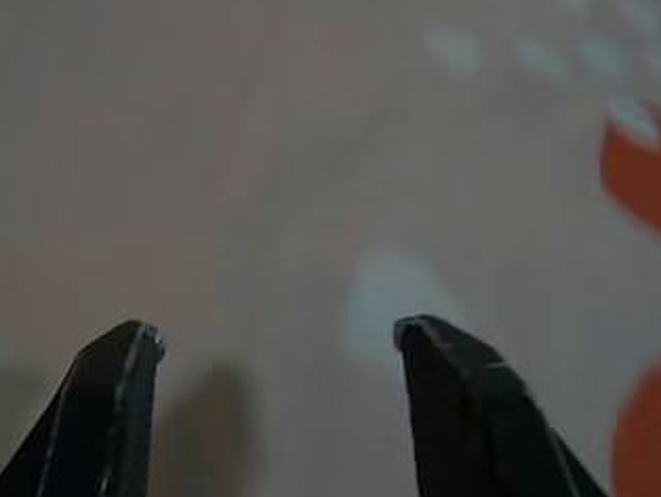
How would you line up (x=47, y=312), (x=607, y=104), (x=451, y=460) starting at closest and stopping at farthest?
(x=451, y=460) < (x=47, y=312) < (x=607, y=104)

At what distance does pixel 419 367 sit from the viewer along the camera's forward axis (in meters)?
0.108

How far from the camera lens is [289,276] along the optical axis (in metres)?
0.161

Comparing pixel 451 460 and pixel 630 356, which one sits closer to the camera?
pixel 451 460

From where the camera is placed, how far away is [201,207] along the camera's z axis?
0.535ft

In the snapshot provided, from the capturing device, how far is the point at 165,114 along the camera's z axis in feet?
0.560

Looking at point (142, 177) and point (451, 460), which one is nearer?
point (451, 460)

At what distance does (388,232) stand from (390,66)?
0.042m

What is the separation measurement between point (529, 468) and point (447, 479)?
0.014 metres

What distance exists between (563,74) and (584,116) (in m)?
0.012

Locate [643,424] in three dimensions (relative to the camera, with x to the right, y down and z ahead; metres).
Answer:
(0.059, 0.033, 0.170)

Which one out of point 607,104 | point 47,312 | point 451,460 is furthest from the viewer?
point 607,104

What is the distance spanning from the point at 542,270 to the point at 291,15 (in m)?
0.076

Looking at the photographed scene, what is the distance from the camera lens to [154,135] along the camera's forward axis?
168 millimetres

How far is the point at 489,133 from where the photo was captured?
191 millimetres

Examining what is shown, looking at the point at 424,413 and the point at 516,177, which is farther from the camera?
the point at 516,177

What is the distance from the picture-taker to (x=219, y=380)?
0.151 metres

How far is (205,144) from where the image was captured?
6.66 inches

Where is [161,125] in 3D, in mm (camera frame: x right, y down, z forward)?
(-34, -25, 169)

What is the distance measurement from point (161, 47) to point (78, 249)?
50 millimetres

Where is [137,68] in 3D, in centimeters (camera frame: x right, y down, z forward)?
(-4.0, -3.7, 17.4)

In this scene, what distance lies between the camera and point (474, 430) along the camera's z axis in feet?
0.288

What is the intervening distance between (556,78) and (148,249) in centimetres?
10.7
